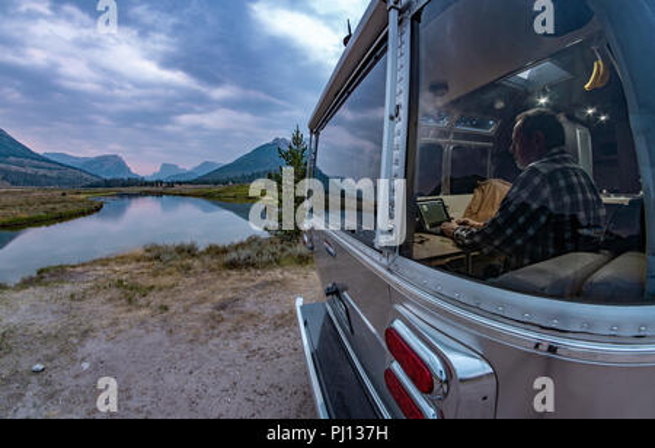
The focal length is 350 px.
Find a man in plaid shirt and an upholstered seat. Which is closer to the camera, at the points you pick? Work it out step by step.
Man in plaid shirt: pixel (539, 201), depth ≈ 167.1 cm
Upholstered seat: pixel (555, 275), depth ≈ 147.7 cm
Comparison: 147.7 < 167.1
Answer: upholstered seat
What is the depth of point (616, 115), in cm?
145.4
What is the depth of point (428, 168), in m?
2.026
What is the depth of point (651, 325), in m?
1.304
